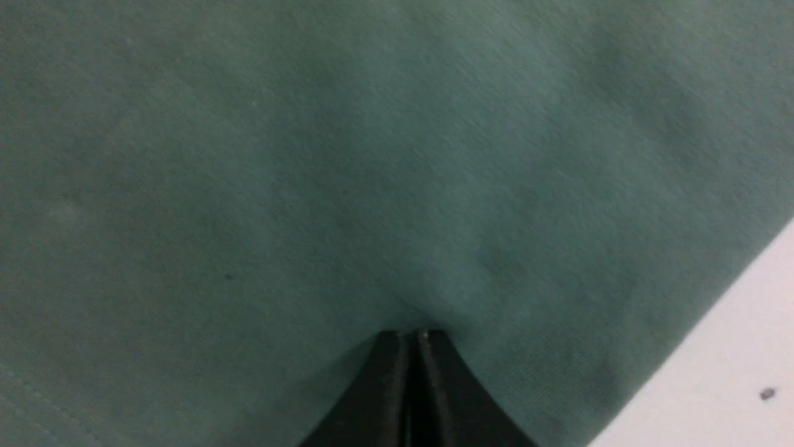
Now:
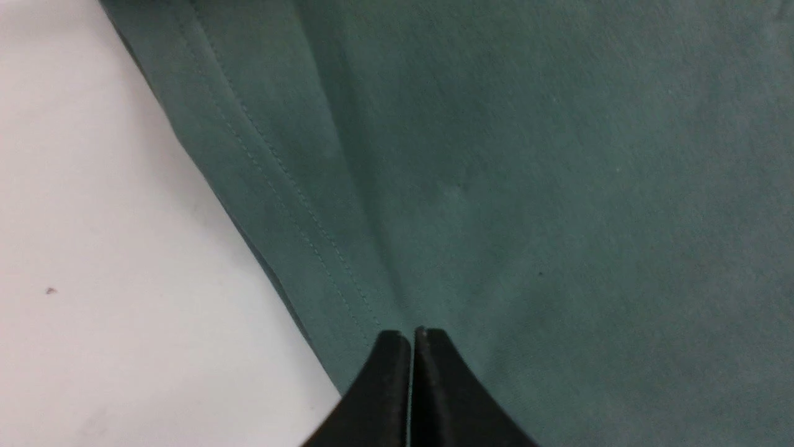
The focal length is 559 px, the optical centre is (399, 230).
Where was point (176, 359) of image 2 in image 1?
out of view
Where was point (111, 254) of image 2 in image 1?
out of view
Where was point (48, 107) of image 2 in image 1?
out of view
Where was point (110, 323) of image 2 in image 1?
out of view
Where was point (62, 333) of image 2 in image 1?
out of view
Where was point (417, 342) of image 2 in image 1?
on the gripper
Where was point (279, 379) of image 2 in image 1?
out of view
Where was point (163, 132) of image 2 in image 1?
out of view
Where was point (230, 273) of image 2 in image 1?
out of view
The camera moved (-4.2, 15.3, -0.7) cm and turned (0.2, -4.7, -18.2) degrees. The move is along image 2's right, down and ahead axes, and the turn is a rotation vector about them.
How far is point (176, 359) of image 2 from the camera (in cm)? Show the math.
Match in image 1: out of view, so can't triangulate
Estimated depth ≈ 18.6 cm
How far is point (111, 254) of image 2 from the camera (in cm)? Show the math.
Match in image 1: out of view, so can't triangulate
Estimated depth ≈ 18.0 cm
